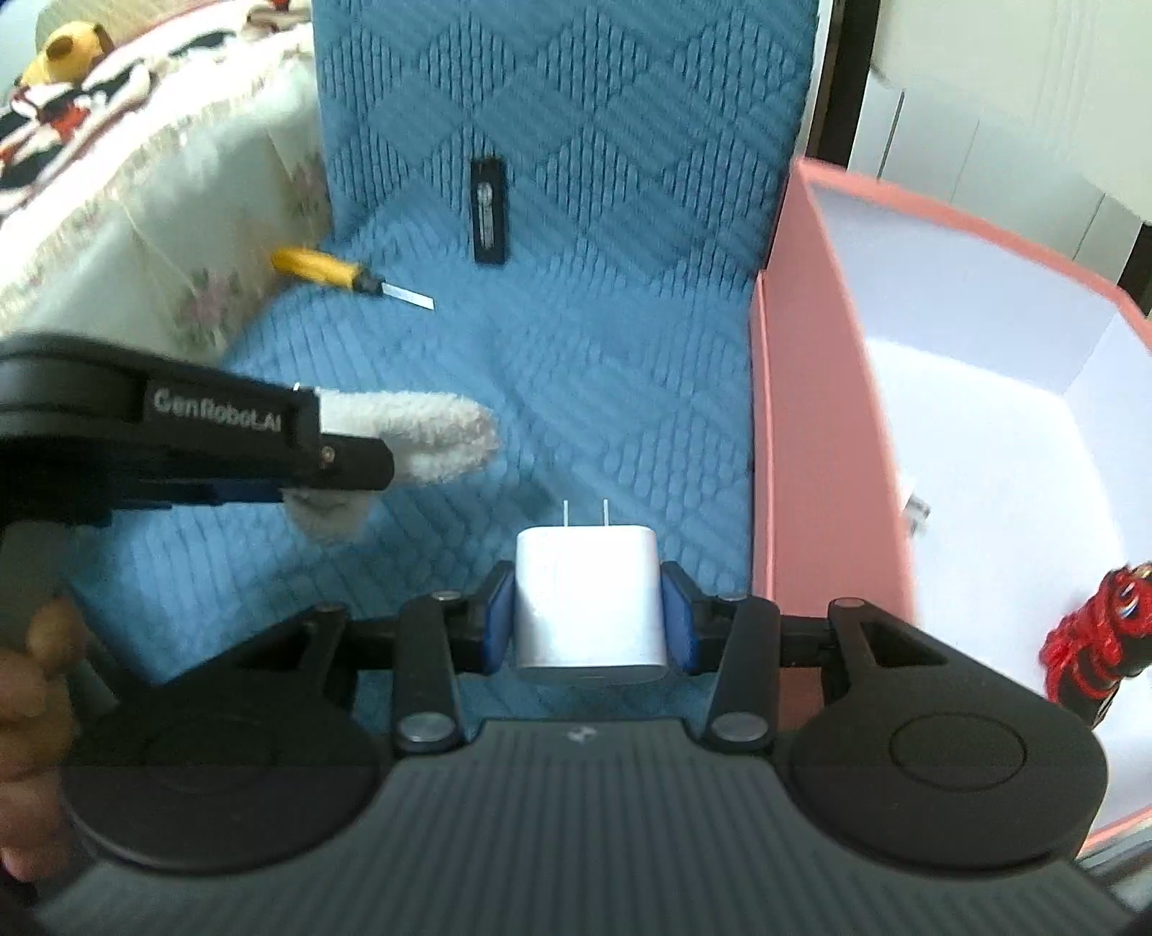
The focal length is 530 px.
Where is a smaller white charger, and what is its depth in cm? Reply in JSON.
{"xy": [590, 609], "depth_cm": 11.7}
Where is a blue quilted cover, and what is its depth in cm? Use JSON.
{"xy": [641, 124], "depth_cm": 29.8}
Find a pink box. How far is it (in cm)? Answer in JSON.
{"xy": [921, 343], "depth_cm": 33.0}
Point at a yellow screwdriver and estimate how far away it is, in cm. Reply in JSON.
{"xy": [294, 261], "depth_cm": 35.6}
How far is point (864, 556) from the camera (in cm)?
11.9
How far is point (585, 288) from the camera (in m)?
0.364
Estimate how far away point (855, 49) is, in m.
0.212
